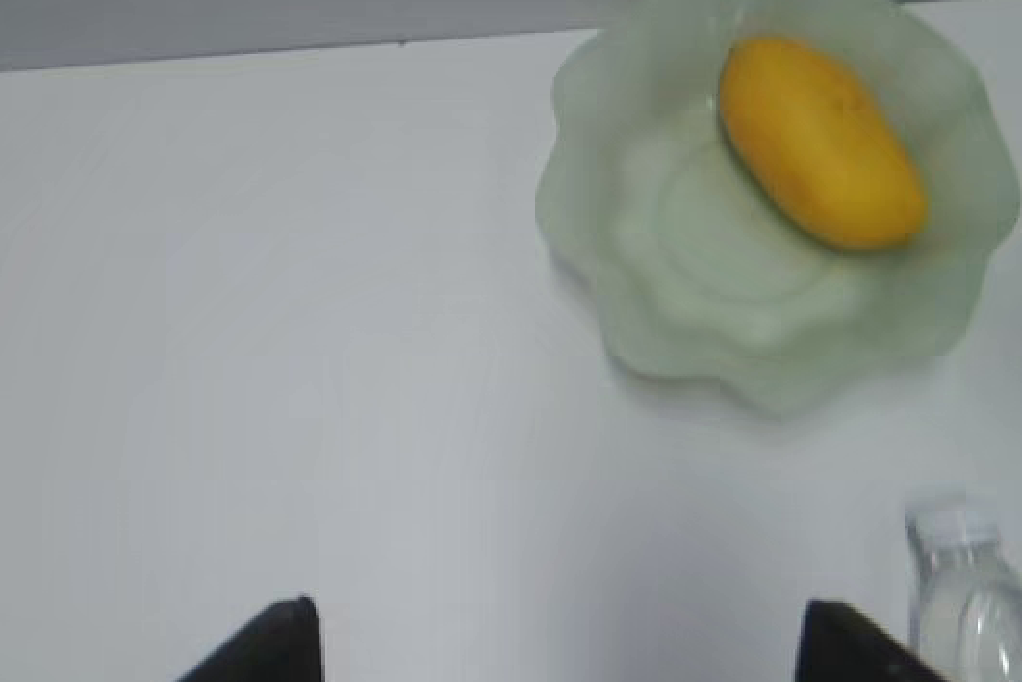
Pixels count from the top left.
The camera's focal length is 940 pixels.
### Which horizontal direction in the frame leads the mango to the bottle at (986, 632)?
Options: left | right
right

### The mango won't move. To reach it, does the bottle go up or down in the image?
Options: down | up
up

